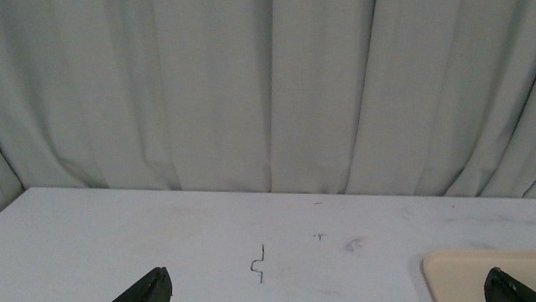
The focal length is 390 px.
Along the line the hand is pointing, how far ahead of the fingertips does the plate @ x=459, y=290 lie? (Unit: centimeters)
Approximately 24.3 centimeters.
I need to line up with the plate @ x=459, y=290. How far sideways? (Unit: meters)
0.190 meters right, more or less.
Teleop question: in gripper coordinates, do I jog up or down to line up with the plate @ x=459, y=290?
It's down in the gripper's frame.
